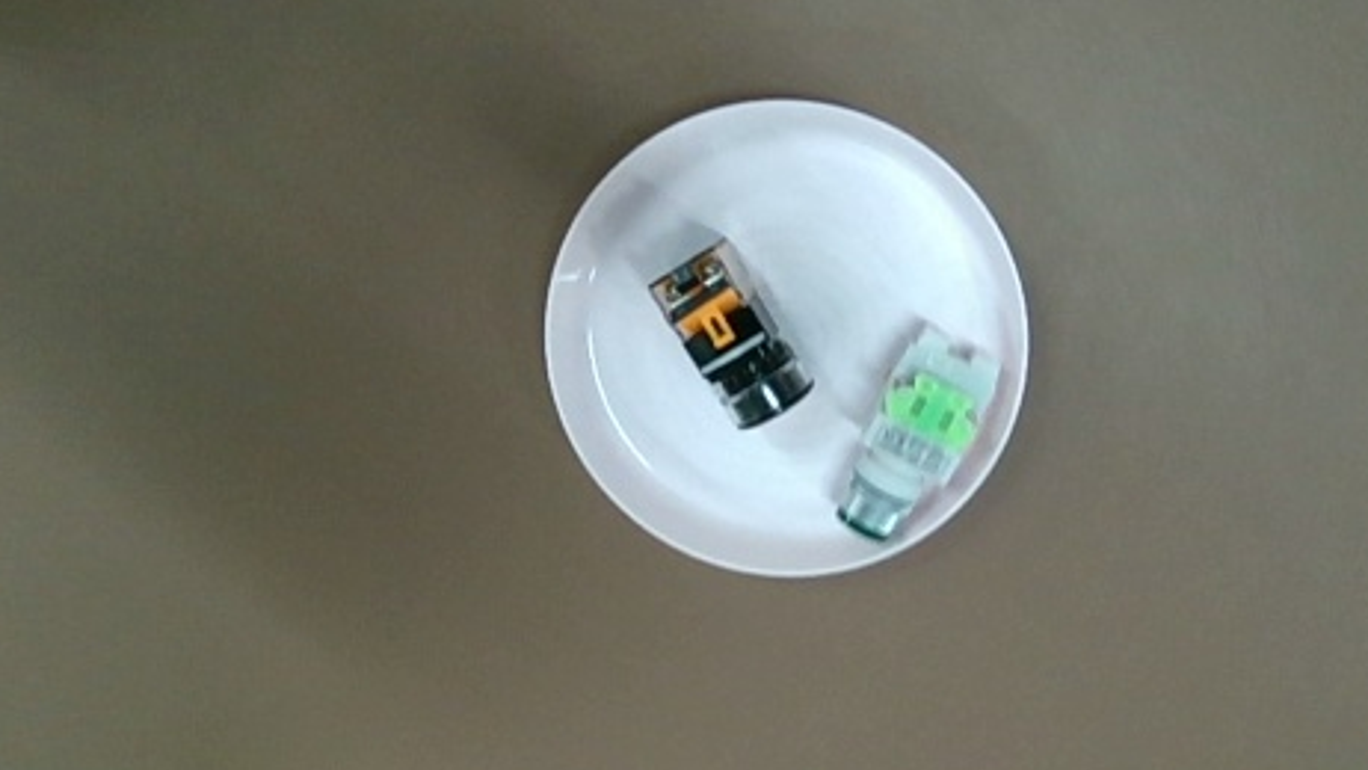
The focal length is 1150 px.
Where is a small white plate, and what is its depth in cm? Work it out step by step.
Position in the image: (629, 475)
Edges: (543, 337), (1028, 337)
Span in pixels = 1028 - 543 = 485 px
Real span ≈ 18.6 cm
Distance = focal length · real span / span in pixels = 1150 · 18.6 / 485 = 44.1 cm
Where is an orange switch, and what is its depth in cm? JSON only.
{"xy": [726, 333], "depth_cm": 41.8}
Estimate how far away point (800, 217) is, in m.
0.43
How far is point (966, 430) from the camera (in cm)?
43.2
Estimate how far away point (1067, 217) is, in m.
0.43
